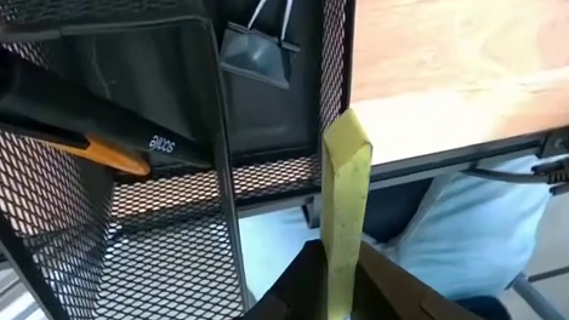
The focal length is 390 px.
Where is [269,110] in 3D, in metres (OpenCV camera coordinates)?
(-0.007, -0.023, 0.190)

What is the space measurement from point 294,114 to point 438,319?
14.3cm

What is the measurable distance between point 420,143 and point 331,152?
0.161 meters

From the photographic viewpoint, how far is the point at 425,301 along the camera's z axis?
0.220ft

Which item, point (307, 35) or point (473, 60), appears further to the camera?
point (473, 60)

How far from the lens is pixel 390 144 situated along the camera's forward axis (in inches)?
8.69

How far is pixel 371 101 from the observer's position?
0.661ft

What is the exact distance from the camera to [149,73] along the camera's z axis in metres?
0.169

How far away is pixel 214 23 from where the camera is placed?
0.535 ft

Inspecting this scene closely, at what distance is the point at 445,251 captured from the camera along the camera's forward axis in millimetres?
708

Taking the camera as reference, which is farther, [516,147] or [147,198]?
[516,147]

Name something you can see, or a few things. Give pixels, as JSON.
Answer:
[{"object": "mesh organizer", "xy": [147, 216]}]

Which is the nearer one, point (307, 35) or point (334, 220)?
point (334, 220)

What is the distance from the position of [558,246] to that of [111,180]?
241.9cm

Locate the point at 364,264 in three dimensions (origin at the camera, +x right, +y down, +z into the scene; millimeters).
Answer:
(18, 24, 86)

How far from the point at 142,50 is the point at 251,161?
0.242 feet

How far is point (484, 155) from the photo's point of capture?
0.247 meters

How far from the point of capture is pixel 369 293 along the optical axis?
0.077 meters
